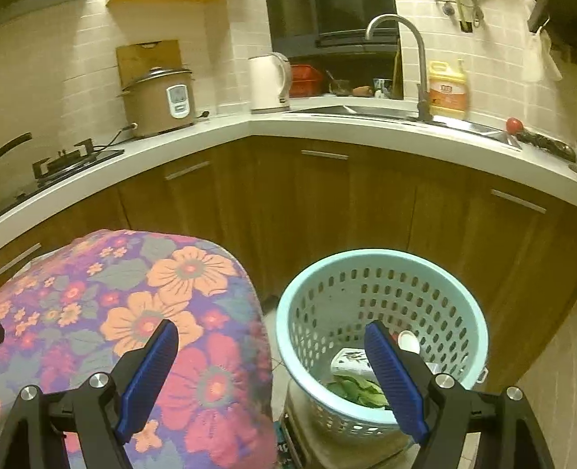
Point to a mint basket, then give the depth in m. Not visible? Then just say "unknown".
<382, 286>, 0.427 meters

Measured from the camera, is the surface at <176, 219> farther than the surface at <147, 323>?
yes

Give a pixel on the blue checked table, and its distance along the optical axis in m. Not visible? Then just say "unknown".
unknown

